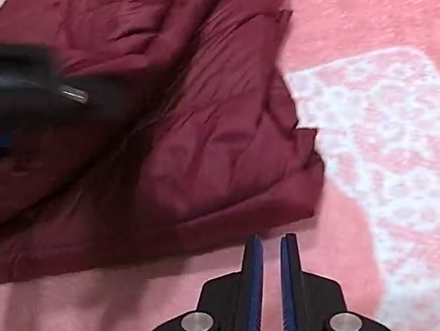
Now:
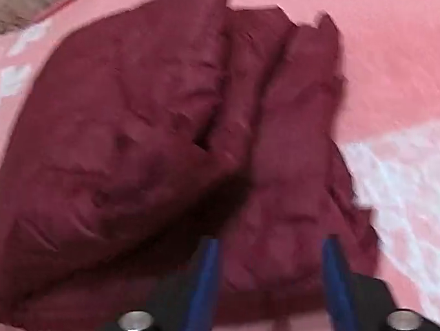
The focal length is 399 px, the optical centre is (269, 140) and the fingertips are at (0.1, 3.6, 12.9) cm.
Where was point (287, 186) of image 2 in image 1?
[221, 105]
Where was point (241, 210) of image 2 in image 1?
[174, 132]
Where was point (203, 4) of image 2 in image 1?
out of view
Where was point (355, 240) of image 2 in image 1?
[296, 162]
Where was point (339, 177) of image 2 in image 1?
[279, 98]
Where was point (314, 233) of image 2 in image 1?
[250, 150]
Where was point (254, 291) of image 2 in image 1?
[186, 214]
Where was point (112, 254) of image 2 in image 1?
[47, 187]
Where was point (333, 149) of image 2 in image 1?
[276, 75]
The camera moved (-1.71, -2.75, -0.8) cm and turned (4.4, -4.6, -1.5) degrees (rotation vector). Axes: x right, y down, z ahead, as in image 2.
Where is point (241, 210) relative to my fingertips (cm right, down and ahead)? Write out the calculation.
Match in image 1: (174, 132)
Lens distortion: small
Corrected for the turn = (174, 132) rotated by (-4.4, 4.6, 1.5) degrees = (207, 161)
Shift in y = 161 - 210 = -49 px
Pixels from centre = 161 - 140 = 21 px
Depth = (focal length * move down - pixels from centre * move ahead) / shift = (399 * (-2.75) - 21 * (-0.8)) / (-49) = (-1097.25 - (-16.8)) / (-49) = -1080.45 / (-49) = 22.1 cm
Right of the camera = (x - centre x) * depth / focal length = (241 - 269) * 22.1 / 399 = -1.6 cm
Down from the camera = (y - centre y) * depth / focal length = (210 - 140) * 22.1 / 399 = 3.9 cm
Offset = (right, down, depth) - fingertips = (-1.6, 3.9, 22.1) - (0.1, 3.6, 12.9) = (-1.7, 0.3, 9.2) cm
Between the fingers? no
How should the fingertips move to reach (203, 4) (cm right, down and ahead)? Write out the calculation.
Match in image 1: out of view, so can't triangulate
Estimated depth ~ 27.9 cm
Right of the camera ~ -4.8 cm
Down from the camera ~ -10.0 cm
Offset = (right, down, depth) - fingertips = (-4.8, -10.0, 27.9) - (0.1, 3.6, 12.9) = (-4.9, -13.6, 15.0) cm
Between the fingers? no
